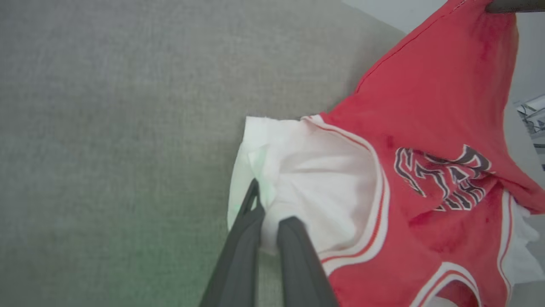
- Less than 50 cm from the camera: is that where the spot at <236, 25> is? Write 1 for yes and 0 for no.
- 1
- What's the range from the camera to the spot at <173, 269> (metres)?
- That's 0.114 m.
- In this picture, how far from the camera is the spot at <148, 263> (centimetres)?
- The camera is 11.0 cm from the spot at <148, 263>.
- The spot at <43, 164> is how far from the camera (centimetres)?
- Close to 10.7 cm.
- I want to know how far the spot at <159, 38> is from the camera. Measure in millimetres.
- 157 mm from the camera.
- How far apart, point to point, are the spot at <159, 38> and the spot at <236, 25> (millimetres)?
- Roughly 70 mm in a straight line.
